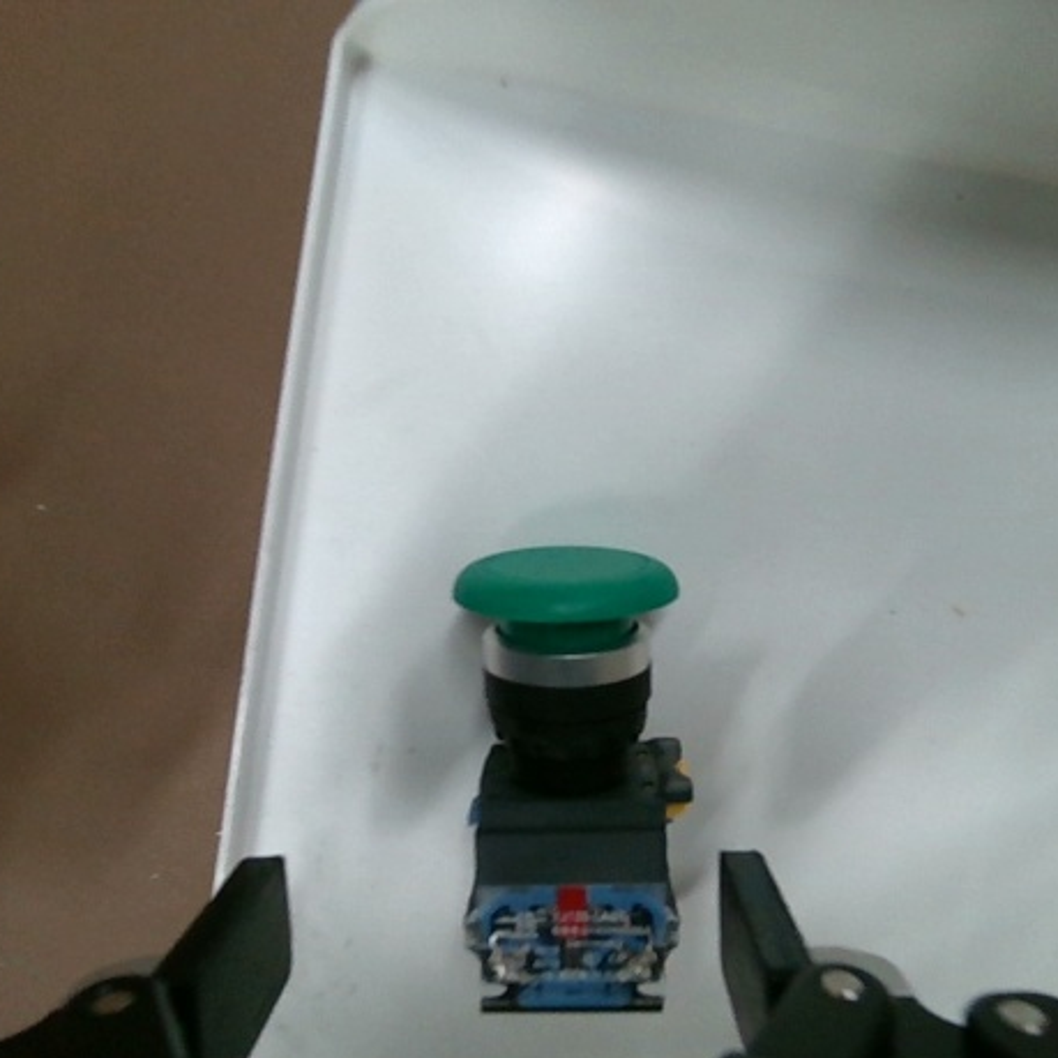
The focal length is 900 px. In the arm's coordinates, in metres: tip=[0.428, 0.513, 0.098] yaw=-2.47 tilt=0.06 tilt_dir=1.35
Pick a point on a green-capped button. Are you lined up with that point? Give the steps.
Green-capped button: at (563, 761)
Going straight down, the gripper lands at: (505, 864)
Gap right in the picture ≈ 0.011 m
Gap up in the picture ≈ 0.015 m
Picture right, in the arm's axes = (cos(yaw), sin(yaw)) = (cos(-2.47), sin(-2.47)) = (-0.783, -0.622)
Picture up, in the arm's axes = (-sin(yaw), cos(yaw)) = (0.622, -0.783)
Move = gap right × picture right + gap up × picture up = 0.011 × (-0.783, -0.622) + 0.015 × (0.622, -0.783) = (0.001, -0.019) m
Goal = tip + move = (0.428, 0.513) + (0.001, -0.019) = (0.429, 0.494) m
Distance to move = √(0.001² + (-0.019)²) = 0.019 m
Lined up (within 0.02 m)? 0.019 < 0.02, so yes
